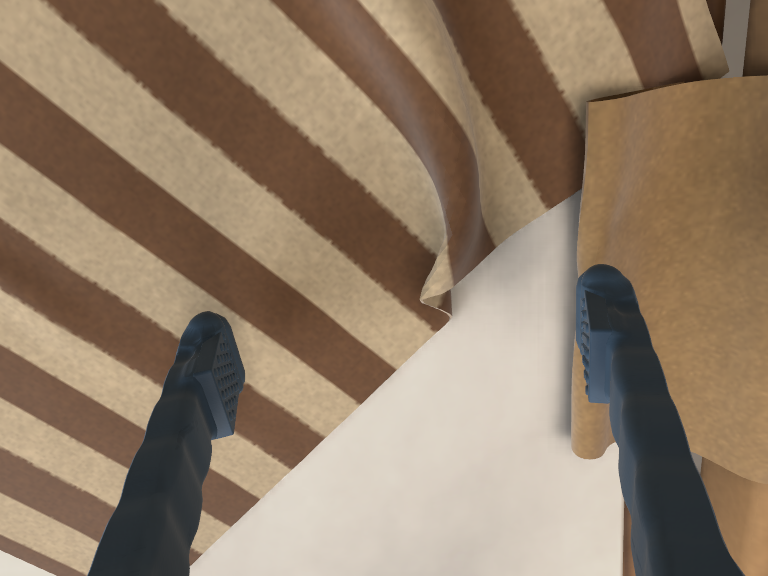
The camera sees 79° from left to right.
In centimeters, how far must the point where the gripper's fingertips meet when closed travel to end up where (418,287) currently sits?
2.6

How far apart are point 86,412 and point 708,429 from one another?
27.8 cm

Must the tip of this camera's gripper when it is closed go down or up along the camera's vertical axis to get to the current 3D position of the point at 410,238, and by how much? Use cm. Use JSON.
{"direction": "up", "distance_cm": 3.4}

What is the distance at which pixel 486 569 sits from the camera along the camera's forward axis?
0.872 ft

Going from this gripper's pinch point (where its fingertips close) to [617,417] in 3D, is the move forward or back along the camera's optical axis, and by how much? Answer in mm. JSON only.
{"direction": "back", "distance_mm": 61}

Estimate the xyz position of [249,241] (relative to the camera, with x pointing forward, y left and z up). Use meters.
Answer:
(0.184, 0.053, 0.018)

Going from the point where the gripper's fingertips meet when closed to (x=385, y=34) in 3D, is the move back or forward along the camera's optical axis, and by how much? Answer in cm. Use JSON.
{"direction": "back", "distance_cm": 3.3}

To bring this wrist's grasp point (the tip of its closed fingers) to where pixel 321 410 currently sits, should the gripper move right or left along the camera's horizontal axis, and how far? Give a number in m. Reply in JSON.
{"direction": "left", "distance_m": 0.035}

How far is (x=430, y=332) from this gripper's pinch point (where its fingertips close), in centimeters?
3.1

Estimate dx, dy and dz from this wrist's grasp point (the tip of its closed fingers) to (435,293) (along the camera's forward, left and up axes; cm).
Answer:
(0.3, -1.3, 1.2)

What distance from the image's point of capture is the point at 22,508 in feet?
0.752

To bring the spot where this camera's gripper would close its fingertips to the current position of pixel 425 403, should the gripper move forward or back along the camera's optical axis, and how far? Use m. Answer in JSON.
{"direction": "forward", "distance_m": 0.043}

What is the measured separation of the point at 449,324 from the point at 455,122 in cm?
8.8

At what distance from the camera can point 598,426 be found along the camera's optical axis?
0.696 feet

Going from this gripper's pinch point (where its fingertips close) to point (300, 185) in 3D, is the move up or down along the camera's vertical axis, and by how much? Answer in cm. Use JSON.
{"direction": "up", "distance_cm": 5.3}

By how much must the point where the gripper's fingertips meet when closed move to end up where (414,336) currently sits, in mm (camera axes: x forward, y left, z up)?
(28, -7, -7)

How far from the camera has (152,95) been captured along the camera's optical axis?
0.162 m

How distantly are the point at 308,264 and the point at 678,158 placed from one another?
0.491ft

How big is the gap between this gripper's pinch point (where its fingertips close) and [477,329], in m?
0.046

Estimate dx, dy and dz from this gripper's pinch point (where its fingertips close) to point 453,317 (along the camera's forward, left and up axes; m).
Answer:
(0.027, -0.024, 0.001)
